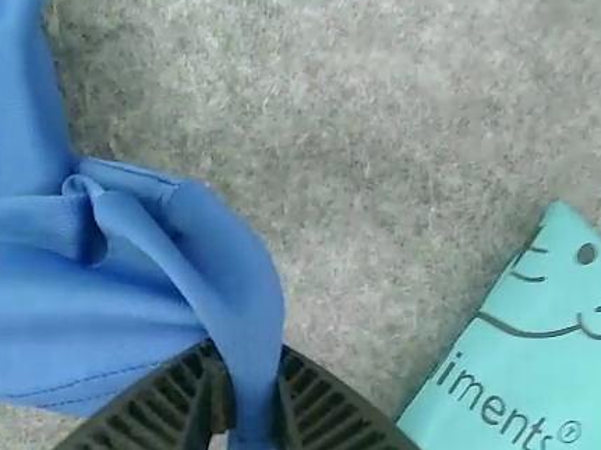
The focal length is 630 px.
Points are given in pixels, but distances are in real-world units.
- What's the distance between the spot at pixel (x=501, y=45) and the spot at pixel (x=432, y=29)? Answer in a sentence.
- The estimated distance from the spot at pixel (x=432, y=29) to the spot at pixel (x=501, y=45) is 3.3 centimetres.
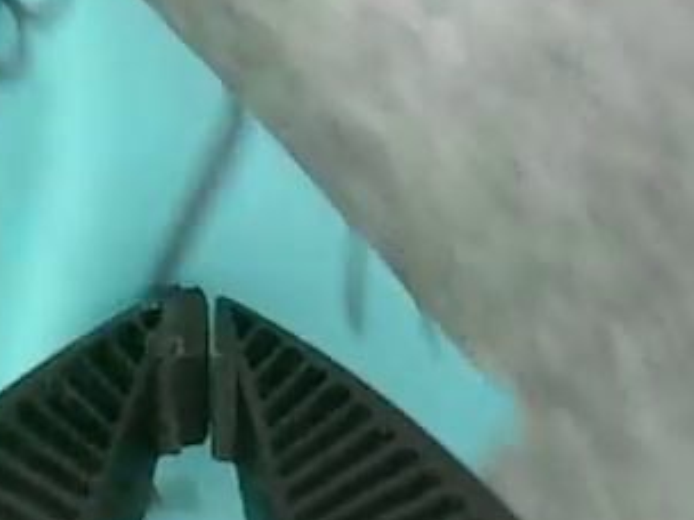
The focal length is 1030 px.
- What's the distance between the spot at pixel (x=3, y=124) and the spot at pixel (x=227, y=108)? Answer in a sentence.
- The estimated distance from the spot at pixel (x=227, y=108) to the spot at pixel (x=3, y=124) is 2.7 centimetres.
